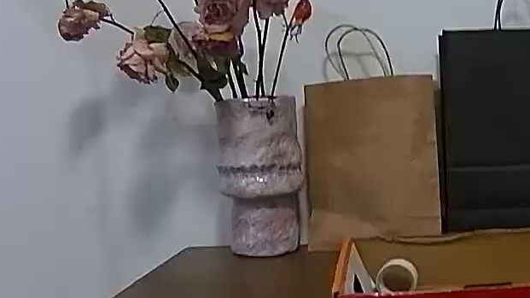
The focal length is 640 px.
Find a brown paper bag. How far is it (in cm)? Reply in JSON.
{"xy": [367, 131], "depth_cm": 97.4}
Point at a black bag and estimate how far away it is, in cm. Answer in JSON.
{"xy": [528, 150], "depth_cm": 89.9}
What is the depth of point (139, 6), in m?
1.039
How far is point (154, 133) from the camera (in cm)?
107.4
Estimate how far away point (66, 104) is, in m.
1.084
